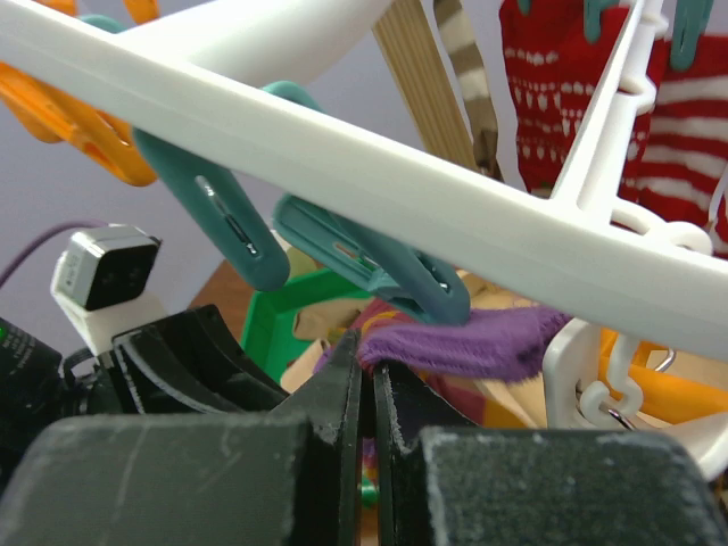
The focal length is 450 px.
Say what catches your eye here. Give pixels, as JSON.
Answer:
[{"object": "teal clip", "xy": [375, 267]}]

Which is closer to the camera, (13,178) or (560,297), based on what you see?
(560,297)

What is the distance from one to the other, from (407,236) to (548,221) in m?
0.02

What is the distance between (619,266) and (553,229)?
1.3cm

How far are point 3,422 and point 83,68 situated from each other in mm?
263

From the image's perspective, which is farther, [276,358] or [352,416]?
[276,358]

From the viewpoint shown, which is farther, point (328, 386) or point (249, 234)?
point (249, 234)

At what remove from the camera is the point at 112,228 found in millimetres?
263

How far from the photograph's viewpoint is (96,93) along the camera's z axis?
0.304ft

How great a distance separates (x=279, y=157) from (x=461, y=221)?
0.118 ft

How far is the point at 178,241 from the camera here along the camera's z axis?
95.7 centimetres

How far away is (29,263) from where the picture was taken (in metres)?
0.73

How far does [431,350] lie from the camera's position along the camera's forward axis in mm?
102

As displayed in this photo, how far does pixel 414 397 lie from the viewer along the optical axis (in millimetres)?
86

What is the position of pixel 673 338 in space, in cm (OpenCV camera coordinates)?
(5.1, 1.0, 7.5)

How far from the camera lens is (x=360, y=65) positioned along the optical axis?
0.67 meters

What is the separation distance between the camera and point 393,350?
0.357 feet

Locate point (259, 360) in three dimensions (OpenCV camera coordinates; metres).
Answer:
(-0.179, 0.126, 0.708)
